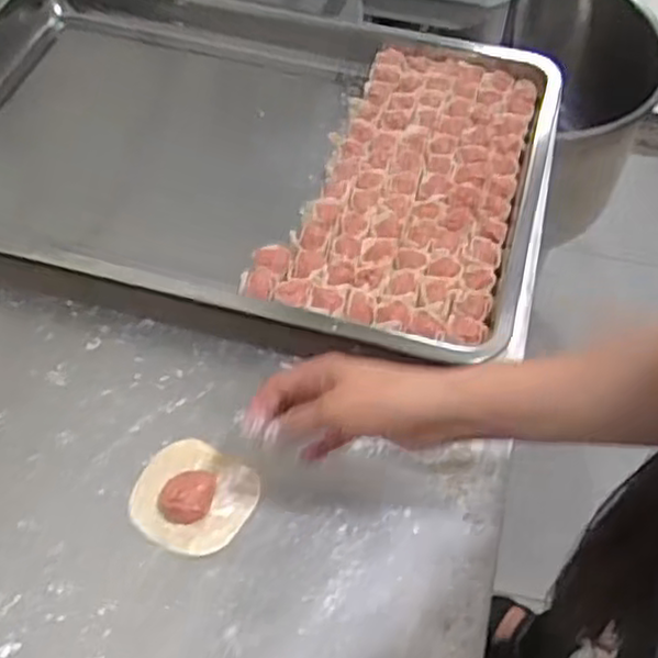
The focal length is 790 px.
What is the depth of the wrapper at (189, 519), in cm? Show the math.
Edge pixels: (142, 470), (244, 525)
Real span: about 8.3 cm
Span in the image = sqrt((244 - 142)^2 + (525 - 470)^2) = 116 px
Distance = focal length * real span / span in the image = 790 * 8.3 / 116 = 56.5 cm
